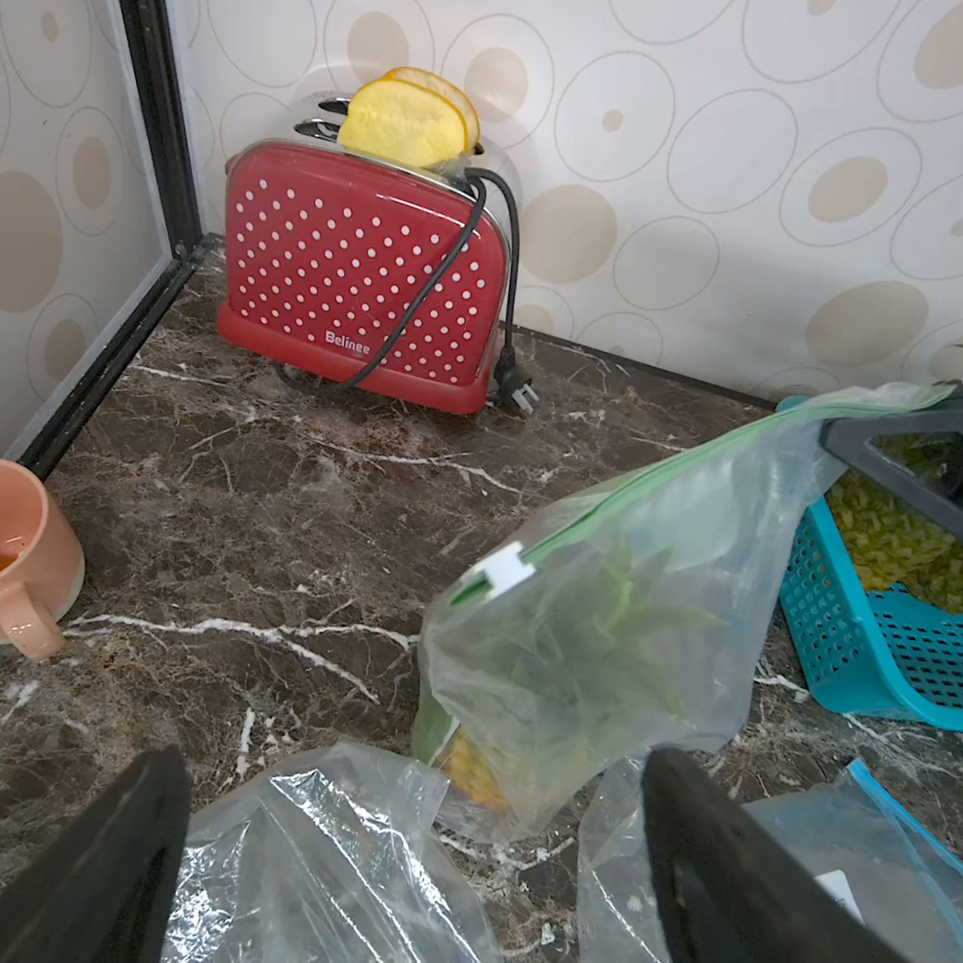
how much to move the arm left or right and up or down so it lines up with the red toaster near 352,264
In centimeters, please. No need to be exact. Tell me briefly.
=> Slide 5 centimetres to the left and 2 centimetres up.
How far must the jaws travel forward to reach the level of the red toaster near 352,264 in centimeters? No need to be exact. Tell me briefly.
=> Around 43 centimetres forward.
